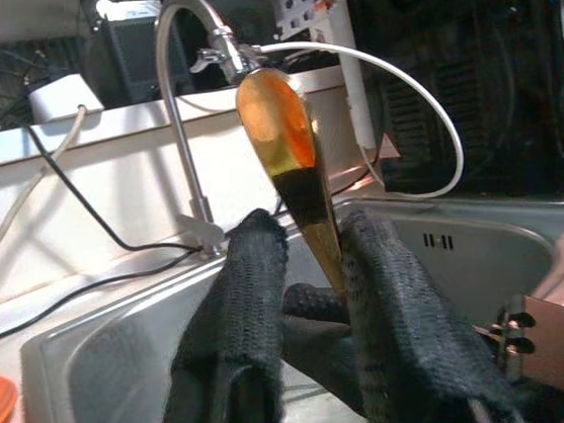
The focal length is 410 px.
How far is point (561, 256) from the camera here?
1.210 feet

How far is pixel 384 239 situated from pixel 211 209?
1.983 feet

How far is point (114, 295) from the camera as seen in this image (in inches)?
21.90

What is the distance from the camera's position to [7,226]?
0.450 meters

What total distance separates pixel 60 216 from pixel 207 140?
24.1 cm

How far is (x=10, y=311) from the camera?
20.35 inches

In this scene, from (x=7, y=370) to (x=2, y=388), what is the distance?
0.241 ft

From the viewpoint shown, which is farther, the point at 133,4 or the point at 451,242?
the point at 133,4

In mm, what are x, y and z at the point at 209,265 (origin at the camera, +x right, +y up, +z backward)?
(-104, -77, -581)

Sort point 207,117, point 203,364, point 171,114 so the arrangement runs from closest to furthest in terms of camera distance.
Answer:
point 203,364, point 171,114, point 207,117

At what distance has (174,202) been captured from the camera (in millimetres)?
639

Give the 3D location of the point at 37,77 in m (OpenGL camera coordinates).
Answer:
(-0.318, 0.175, -0.524)

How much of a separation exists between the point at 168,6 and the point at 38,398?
427 millimetres

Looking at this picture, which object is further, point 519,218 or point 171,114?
point 171,114

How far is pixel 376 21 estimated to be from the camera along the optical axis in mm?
621

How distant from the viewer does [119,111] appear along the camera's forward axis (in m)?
0.554

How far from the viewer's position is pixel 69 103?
1.637 ft

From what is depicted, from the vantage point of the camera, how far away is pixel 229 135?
678mm

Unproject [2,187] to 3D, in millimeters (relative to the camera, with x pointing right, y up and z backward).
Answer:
(-348, 30, -502)

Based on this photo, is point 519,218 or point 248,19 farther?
point 248,19

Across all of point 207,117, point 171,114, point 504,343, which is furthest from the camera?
point 207,117

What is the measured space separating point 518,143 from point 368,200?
0.253 metres

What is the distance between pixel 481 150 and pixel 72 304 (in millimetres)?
594
